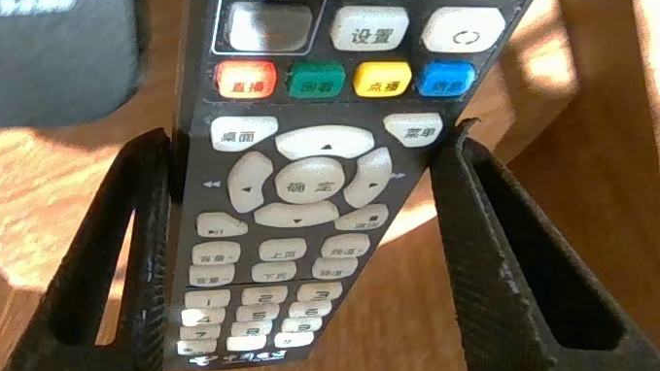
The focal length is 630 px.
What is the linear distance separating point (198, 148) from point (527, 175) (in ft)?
0.549

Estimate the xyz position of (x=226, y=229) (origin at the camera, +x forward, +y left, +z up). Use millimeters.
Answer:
(112, 19, -8)

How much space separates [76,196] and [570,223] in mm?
181

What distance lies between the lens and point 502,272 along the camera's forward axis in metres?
0.082

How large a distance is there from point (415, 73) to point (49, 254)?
0.749 ft

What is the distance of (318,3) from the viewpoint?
0.259 ft

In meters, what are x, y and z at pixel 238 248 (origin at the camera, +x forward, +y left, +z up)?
(0.117, 0.017, -0.012)

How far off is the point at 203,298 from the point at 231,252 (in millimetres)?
17

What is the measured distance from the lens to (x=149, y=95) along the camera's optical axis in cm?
20.2

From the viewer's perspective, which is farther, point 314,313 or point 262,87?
point 314,313

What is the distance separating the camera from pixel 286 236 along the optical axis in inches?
4.61

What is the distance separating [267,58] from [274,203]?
1.26 inches

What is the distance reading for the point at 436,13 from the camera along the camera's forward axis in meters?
0.085

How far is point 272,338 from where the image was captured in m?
0.149

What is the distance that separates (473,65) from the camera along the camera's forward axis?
0.310 feet

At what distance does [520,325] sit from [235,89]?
0.047m

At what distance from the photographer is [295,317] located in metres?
0.143

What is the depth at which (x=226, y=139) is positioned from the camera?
0.095 m

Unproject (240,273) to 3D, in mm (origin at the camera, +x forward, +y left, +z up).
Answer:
(124, 18, -17)

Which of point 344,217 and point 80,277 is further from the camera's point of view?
point 344,217
